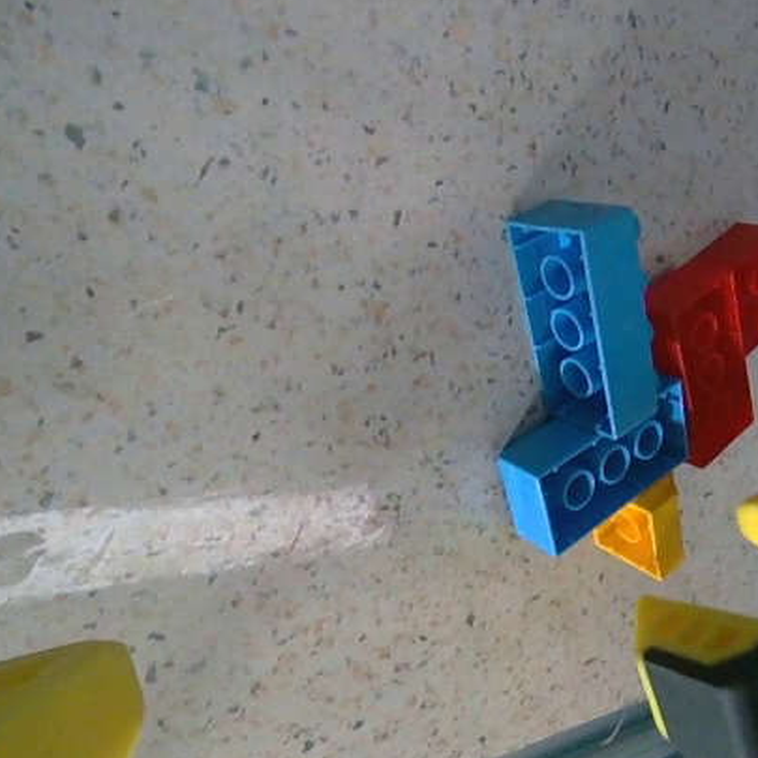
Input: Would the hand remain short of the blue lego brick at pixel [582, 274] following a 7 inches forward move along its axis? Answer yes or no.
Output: no
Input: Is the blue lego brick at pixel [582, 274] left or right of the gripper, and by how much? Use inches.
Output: right: 0.9 inches
